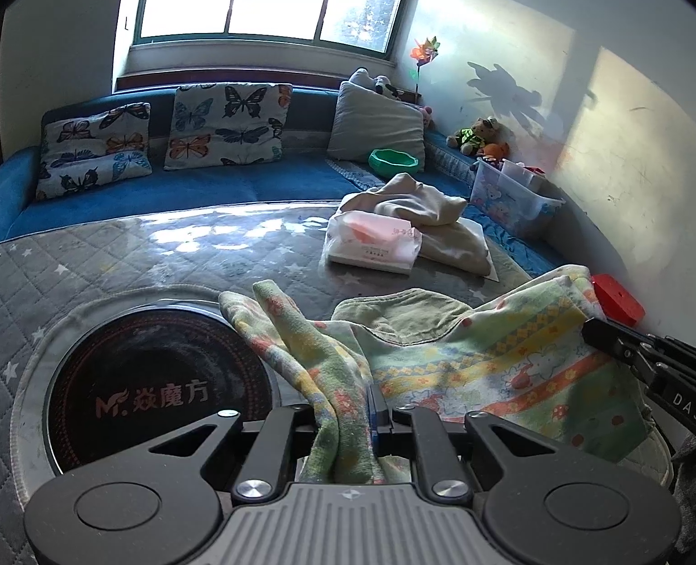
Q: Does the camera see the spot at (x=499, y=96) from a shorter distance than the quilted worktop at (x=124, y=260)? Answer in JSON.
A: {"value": false}
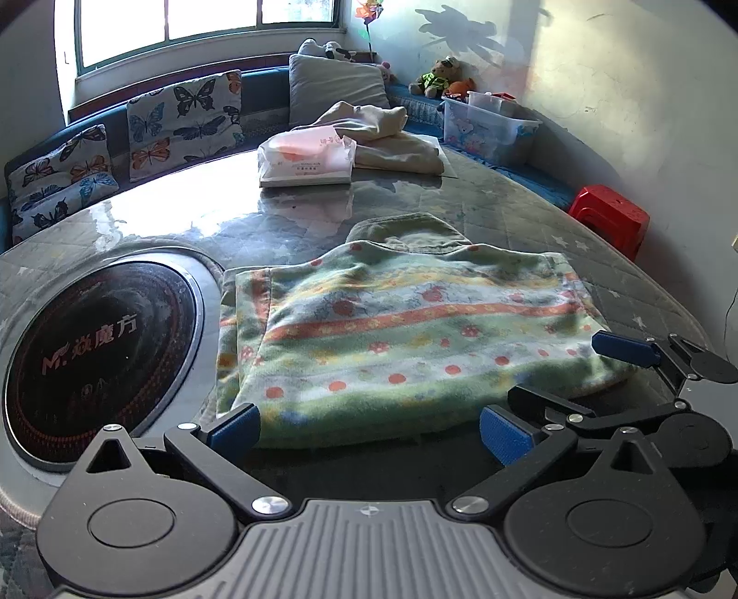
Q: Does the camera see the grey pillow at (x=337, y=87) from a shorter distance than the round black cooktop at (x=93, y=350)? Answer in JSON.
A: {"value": false}
